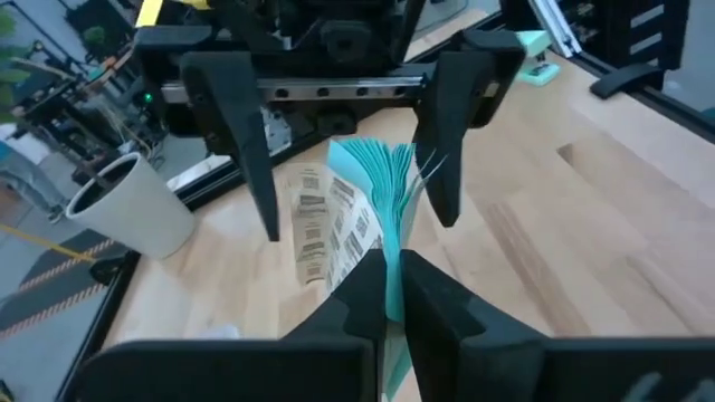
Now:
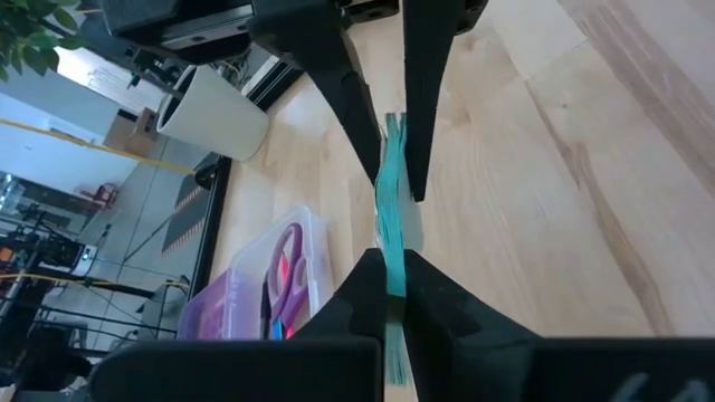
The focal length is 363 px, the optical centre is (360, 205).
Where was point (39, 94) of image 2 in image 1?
out of view
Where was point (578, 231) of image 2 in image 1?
hidden
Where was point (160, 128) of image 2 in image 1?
[71, 214]
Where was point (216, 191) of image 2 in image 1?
[115, 287]
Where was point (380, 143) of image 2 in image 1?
moved
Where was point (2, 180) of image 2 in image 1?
out of view
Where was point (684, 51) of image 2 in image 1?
[546, 251]
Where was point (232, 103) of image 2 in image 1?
[163, 201]
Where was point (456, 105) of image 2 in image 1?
hidden
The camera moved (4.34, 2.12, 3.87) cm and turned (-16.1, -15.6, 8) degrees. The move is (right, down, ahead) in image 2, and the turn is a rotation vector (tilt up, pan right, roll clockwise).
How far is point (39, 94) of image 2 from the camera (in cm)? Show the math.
In image 1: out of view, so can't triangulate
Depth by eye ≈ 471.3 cm
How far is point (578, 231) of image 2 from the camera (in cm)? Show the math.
In image 1: hidden, so can't triangulate
Depth by eye ≈ 20.5 cm
